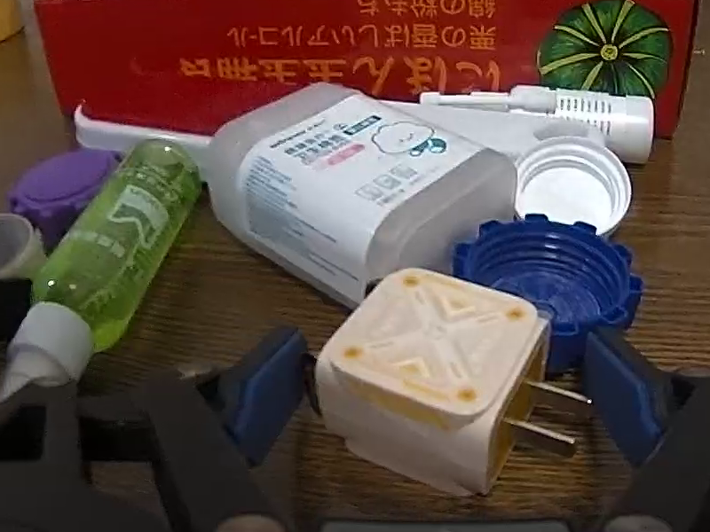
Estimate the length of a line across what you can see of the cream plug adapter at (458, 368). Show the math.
Actual size ≈ 4.9 cm
Edge pixels: (417, 479), (489, 288)
Size in the image = sqrt((489 - 417)^2 + (479 - 288)^2) = 204 px
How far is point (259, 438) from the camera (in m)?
0.103
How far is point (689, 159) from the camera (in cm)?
28.3
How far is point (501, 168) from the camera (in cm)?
20.6
